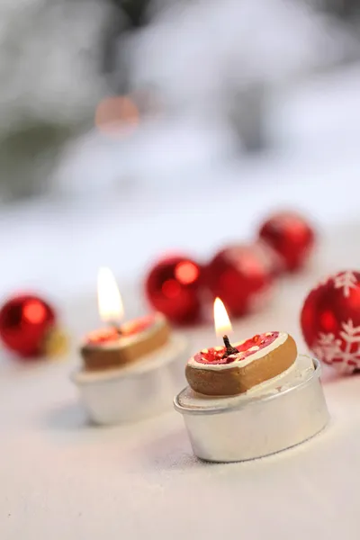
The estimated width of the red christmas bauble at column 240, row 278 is 25 millimetres.
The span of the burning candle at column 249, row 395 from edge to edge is 39 millimetres.
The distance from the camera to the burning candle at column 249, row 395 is 317 millimetres.
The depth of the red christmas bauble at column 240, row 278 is 447 millimetres.
